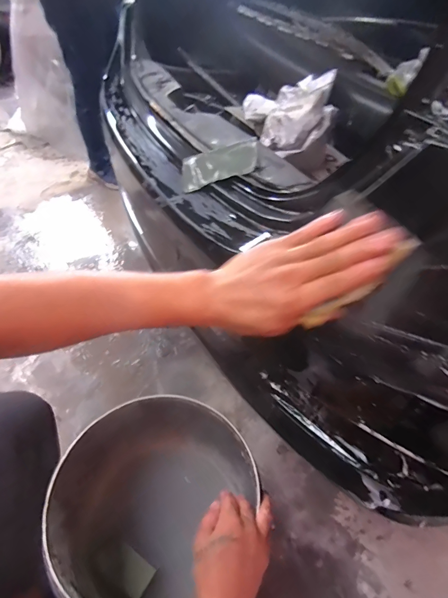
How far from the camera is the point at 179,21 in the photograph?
962 mm

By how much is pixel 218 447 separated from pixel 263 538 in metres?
0.282

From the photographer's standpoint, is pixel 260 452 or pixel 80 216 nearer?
pixel 260 452

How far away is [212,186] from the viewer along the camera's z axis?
0.496 meters

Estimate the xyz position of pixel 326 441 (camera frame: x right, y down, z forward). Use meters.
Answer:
(0.149, 0.207, 0.496)

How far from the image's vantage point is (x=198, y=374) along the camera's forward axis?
1.046 m

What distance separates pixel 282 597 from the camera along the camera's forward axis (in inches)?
27.47

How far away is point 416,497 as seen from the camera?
0.425 m

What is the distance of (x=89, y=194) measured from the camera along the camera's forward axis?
5.747 ft

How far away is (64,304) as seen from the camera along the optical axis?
1.022 feet

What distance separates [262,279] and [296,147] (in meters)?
0.364

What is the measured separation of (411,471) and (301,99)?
1.800 ft

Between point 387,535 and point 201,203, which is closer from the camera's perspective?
point 201,203

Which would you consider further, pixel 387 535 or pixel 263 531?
pixel 387 535

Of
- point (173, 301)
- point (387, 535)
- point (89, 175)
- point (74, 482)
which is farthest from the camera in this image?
point (89, 175)

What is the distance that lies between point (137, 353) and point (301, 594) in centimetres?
72.1

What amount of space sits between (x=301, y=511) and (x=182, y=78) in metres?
1.196

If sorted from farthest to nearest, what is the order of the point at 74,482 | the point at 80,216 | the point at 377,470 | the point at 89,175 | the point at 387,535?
the point at 89,175, the point at 80,216, the point at 387,535, the point at 74,482, the point at 377,470

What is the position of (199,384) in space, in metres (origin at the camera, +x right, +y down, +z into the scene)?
(-0.075, 0.257, 1.035)

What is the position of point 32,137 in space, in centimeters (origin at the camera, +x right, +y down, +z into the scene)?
(-123.3, -103.6, 219.6)

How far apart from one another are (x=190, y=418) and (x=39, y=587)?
0.387 m

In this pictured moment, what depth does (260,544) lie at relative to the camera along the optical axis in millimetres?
432

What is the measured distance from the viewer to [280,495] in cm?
83.6
